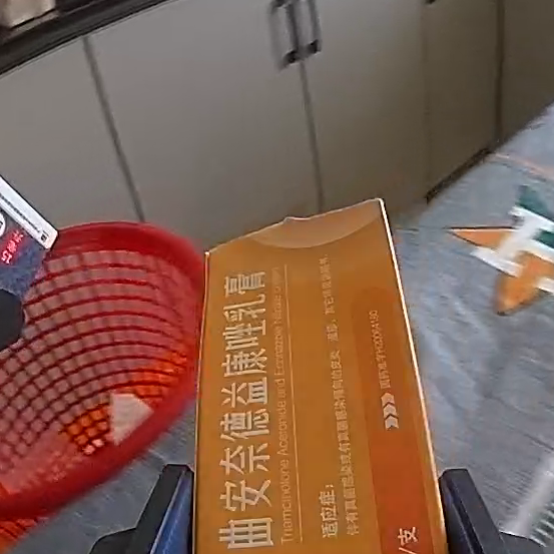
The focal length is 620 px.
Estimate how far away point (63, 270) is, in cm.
37.8
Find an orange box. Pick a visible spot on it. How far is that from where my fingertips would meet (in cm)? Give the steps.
Where the fingertips would meet: at (316, 489), depth ≈ 12.9 cm
Orange box: at (320, 527), depth ≈ 10.4 cm
Forward = object depth - fingertip depth = 10.4 - 12.9 = -2.5 cm
Right of the fingertips ≈ 0.1 cm
Down from the fingertips ≈ 0.0 cm
Distance = √(forward² + right² + down²) = √((-2.5)² + 0.1² + 0.0²) = 2.5 cm
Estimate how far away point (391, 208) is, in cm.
145.1
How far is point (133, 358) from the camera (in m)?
0.419
